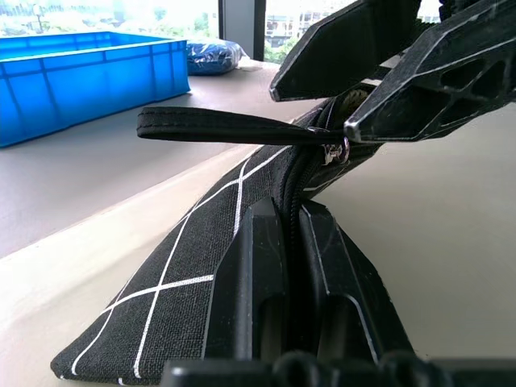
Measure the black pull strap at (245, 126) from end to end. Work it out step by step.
Actual span ≈ 5.8 cm
Edges: (138, 122), (328, 130)
Apparent span = √((328 - 138)² + (130 - 122)²) = 190 px
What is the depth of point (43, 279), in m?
0.174
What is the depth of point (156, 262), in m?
0.128
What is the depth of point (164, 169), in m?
0.290
